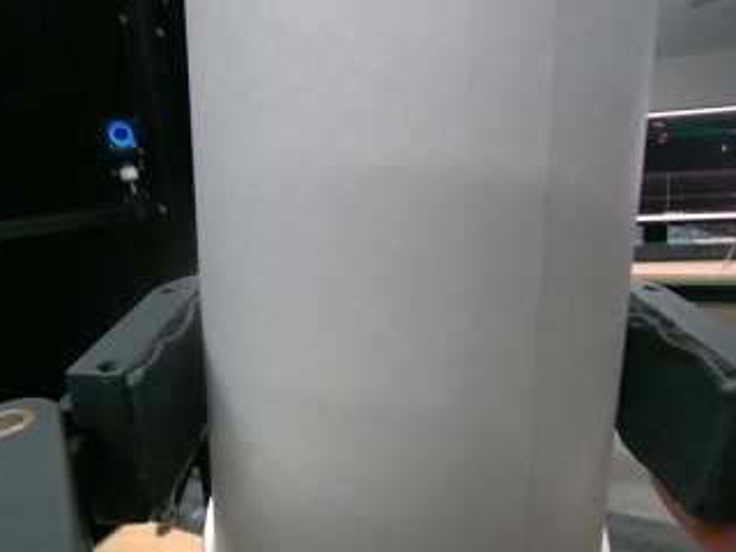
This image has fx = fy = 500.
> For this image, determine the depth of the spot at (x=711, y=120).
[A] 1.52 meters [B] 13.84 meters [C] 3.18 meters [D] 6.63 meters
[A] 1.52 meters
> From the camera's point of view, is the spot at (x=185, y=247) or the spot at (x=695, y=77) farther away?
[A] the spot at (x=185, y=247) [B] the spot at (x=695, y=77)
[B] the spot at (x=695, y=77)
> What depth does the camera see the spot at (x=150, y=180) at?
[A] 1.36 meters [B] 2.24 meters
[A] 1.36 meters
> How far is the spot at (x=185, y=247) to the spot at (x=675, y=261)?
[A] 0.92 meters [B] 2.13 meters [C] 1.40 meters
[C] 1.40 meters
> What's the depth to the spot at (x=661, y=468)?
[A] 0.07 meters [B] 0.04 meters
[A] 0.07 meters
